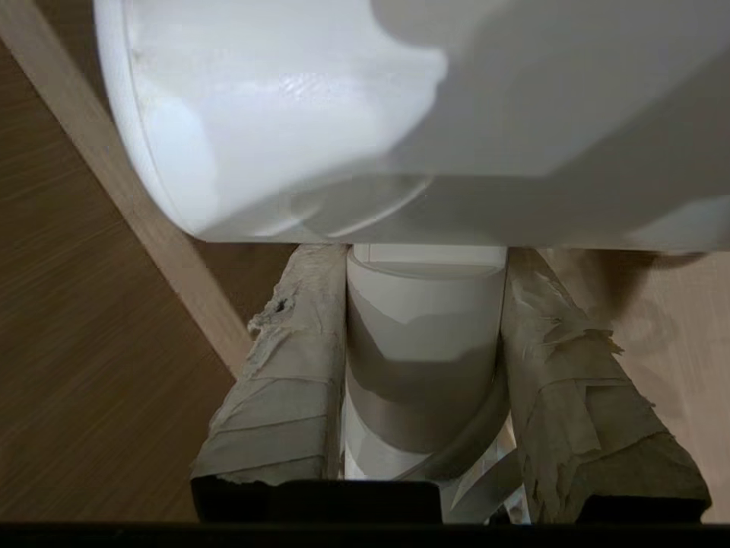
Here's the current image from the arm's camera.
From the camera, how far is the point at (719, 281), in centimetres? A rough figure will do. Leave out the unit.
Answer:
17
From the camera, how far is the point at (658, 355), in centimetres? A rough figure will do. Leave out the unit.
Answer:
20
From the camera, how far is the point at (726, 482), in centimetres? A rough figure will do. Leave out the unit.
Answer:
21
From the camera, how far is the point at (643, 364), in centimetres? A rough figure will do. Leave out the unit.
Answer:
20
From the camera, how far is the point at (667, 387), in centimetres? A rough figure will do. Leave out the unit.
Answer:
20
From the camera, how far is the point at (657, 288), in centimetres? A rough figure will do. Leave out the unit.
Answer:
18
